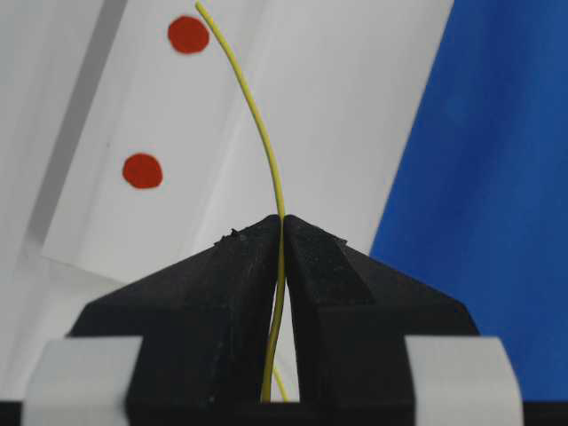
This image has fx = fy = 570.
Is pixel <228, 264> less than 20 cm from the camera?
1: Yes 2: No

1

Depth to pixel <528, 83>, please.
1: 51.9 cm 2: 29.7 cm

2

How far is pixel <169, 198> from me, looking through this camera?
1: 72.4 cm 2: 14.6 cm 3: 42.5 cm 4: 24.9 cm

4

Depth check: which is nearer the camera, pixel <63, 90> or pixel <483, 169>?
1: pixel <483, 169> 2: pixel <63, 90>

2

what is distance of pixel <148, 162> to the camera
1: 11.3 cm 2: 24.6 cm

2

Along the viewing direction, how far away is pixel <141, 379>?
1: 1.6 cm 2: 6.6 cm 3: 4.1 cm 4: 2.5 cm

2

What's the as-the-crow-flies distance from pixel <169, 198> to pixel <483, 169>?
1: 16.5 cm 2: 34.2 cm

1

